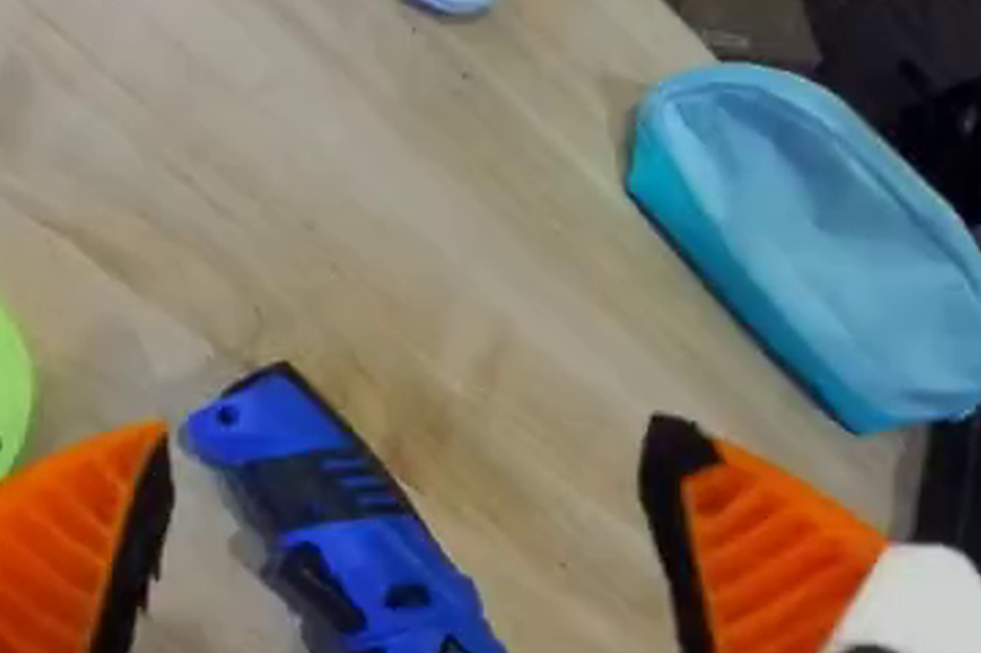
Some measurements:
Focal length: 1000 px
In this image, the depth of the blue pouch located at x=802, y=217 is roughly 18.2in.
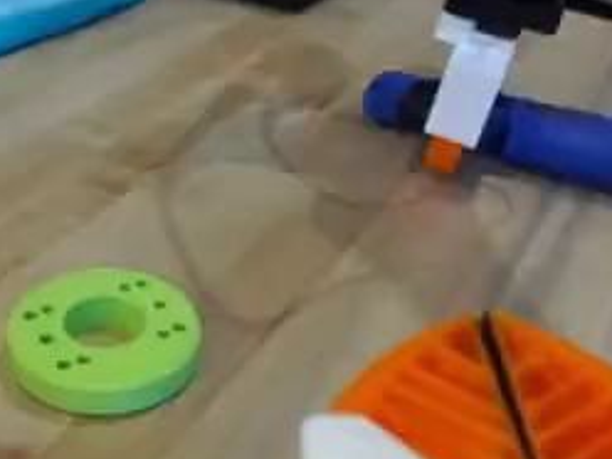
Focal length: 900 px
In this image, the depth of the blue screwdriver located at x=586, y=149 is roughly 22.4in.
